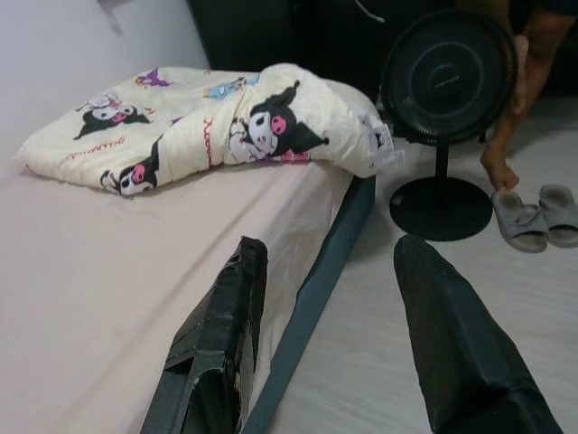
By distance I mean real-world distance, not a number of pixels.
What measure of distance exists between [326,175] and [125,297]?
0.488 m

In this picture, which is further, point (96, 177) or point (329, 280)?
point (329, 280)

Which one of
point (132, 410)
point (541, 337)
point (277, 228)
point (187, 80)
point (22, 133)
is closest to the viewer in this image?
point (132, 410)

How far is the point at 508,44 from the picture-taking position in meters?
0.898

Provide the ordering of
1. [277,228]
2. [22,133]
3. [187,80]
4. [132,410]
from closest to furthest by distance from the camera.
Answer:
[132,410]
[277,228]
[22,133]
[187,80]

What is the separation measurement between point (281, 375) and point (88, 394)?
44.0 cm

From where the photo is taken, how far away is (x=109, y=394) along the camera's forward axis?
0.498 metres

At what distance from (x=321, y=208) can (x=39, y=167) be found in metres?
0.752

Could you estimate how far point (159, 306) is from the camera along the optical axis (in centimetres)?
59.9

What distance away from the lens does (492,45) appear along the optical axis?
2.980ft

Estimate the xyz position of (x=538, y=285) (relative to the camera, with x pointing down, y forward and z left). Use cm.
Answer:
(18.5, 96.9, -65.2)

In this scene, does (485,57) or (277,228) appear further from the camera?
(485,57)

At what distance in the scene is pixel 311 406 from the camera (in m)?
0.853

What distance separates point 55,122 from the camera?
1059 mm

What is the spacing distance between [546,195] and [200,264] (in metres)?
1.121

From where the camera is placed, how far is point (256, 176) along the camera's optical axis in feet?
2.694

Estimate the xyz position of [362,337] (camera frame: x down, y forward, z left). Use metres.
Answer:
(0.315, 0.951, -0.182)

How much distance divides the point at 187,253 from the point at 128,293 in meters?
0.119

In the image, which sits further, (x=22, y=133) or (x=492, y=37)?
(x=22, y=133)

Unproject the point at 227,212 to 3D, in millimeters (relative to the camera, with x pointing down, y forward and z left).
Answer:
(-7, 752, 131)

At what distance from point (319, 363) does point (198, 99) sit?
31.75 inches

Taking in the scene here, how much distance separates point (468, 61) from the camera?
935 mm

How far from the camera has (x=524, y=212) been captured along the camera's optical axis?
3.710ft
